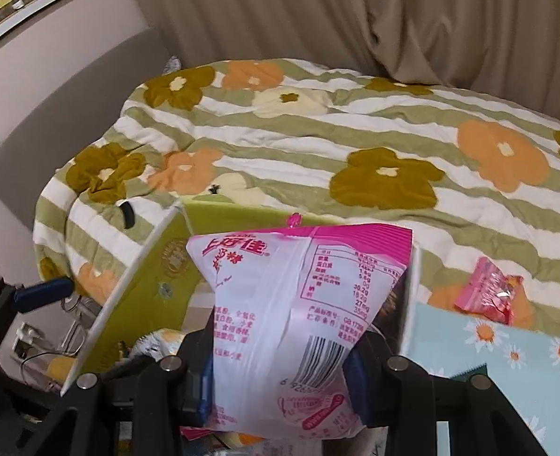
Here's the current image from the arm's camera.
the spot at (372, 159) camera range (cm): 68.5
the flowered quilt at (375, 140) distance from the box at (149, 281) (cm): 67.1
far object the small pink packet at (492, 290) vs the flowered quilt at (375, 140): flowered quilt
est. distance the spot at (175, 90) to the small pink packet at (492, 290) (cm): 116.4
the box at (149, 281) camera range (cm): 27.7
